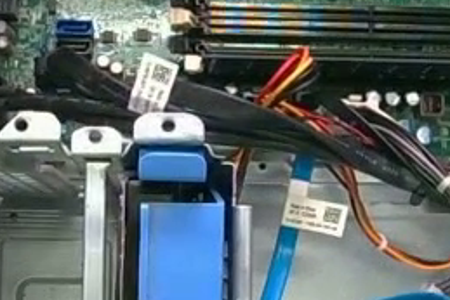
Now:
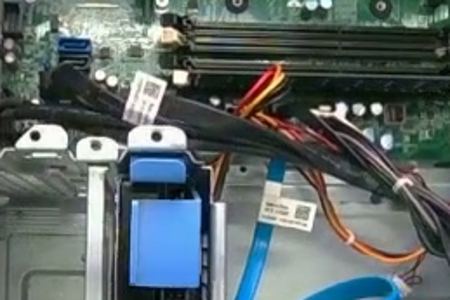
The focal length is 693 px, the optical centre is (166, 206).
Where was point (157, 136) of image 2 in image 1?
[169, 125]
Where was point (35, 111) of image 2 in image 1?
[29, 101]
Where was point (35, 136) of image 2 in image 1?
[21, 125]
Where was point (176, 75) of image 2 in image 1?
[188, 60]
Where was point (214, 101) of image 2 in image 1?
[231, 89]
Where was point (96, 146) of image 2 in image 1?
[95, 138]
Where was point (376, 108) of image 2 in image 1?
[411, 97]
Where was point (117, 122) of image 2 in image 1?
[122, 112]
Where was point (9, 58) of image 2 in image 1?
[1, 42]
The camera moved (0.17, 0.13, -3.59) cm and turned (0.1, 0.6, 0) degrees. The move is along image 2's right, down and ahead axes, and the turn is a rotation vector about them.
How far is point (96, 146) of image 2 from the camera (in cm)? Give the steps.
In image 1: (95, 138)
Lens distortion: small
With the camera's turn undone = (95, 138) rotated by (-0.1, -0.6, 0) degrees = (88, 139)
Parallax in x = 88 - 96 = -8 px, too small to triangulate
Estimated depth ≈ 20.9 cm
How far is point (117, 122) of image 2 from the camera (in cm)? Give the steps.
In image 1: (122, 112)
Lens distortion: small
With the camera's turn undone = (122, 112) rotated by (-0.1, -0.6, 0) degrees = (115, 113)
Parallax in y = 113 - 122 = -9 px, too small to triangulate
Estimated depth ≈ 28.6 cm
